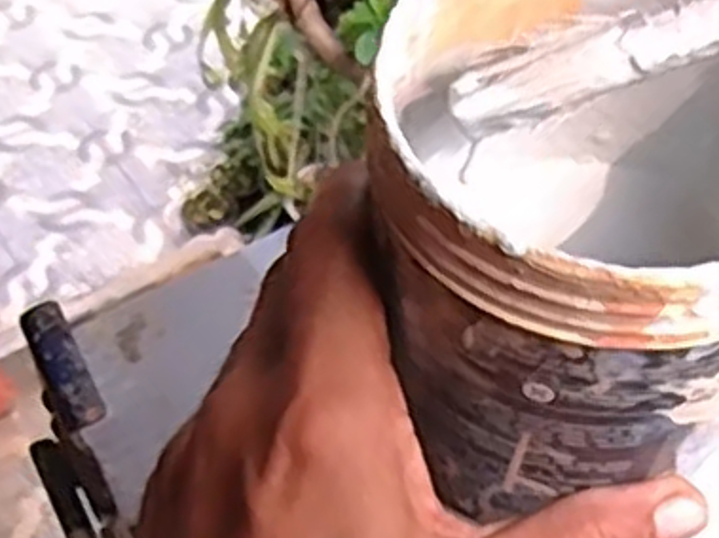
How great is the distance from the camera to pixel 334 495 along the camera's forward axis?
9.19 inches

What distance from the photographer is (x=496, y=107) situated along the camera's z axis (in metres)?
0.240

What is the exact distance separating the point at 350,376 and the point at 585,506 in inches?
2.66

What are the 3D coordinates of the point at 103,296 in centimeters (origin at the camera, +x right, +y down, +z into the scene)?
(-63.4, 6.8, 281.1)

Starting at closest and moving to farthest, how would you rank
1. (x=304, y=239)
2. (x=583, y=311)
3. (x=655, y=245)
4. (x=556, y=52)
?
(x=583, y=311) → (x=556, y=52) → (x=304, y=239) → (x=655, y=245)

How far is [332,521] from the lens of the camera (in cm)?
23.3

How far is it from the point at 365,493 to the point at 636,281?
7.2cm

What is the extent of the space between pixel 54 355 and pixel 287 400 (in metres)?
0.140

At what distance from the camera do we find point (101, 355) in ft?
1.250

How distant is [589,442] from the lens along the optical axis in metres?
0.253

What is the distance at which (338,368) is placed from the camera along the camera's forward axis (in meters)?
0.243

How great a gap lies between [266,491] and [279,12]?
6.309 ft

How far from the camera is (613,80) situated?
0.235m

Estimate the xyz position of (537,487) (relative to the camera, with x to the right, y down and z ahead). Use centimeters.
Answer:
(4.3, 5.2, 27.3)

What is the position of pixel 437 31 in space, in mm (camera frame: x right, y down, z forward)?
(19, -57, 271)

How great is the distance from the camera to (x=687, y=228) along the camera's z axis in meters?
0.307

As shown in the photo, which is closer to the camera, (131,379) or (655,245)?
(655,245)

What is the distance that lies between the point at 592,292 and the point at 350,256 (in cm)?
6.7

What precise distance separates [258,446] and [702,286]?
96 mm

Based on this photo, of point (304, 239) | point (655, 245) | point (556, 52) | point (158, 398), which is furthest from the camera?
point (158, 398)

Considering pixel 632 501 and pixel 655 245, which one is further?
pixel 655 245

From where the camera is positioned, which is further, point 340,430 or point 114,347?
point 114,347

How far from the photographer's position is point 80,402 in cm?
35.2
